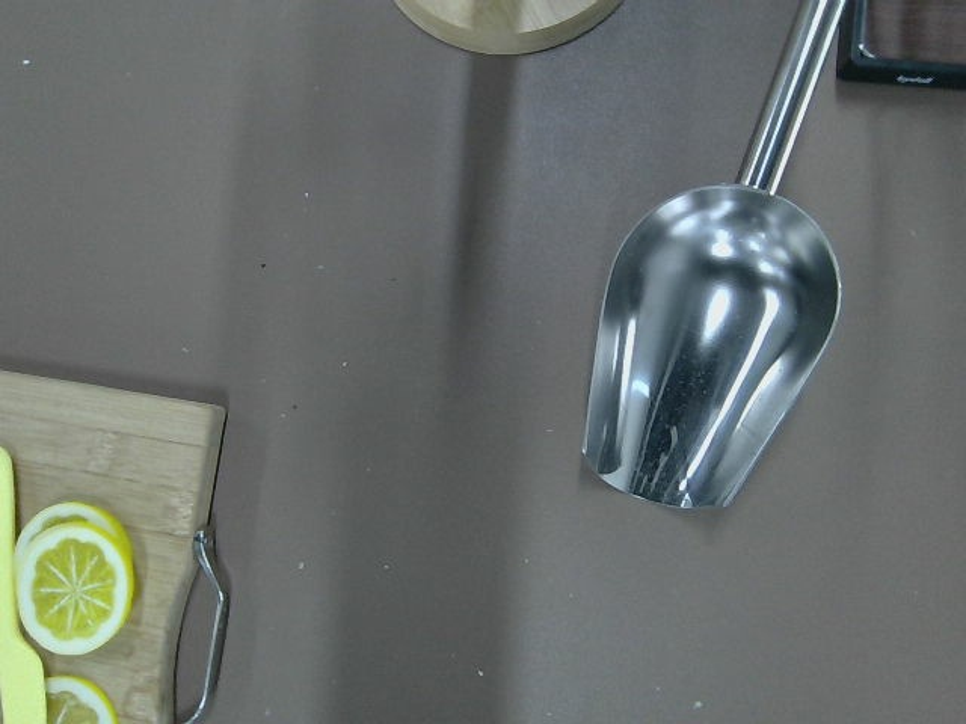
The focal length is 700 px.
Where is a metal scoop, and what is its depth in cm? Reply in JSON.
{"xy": [719, 312], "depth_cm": 31.2}
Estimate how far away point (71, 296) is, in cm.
37.5
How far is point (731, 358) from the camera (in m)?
0.31
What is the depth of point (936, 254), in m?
0.33
